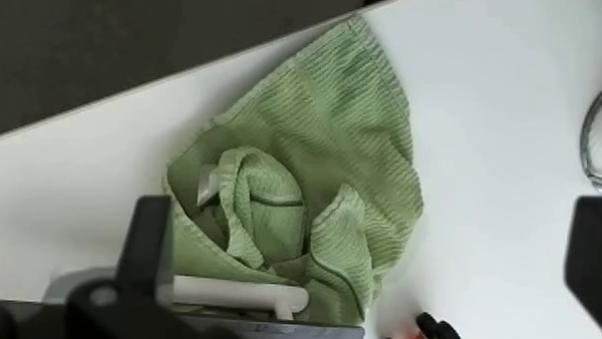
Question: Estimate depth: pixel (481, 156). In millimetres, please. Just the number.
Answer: 661

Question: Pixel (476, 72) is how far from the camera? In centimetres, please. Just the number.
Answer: 64.2

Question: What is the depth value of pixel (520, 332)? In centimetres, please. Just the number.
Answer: 71.3

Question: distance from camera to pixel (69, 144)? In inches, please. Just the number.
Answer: 21.4

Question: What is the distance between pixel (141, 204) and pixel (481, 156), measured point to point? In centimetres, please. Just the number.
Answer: 54.5

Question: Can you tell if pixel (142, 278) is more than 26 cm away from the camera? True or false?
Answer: false

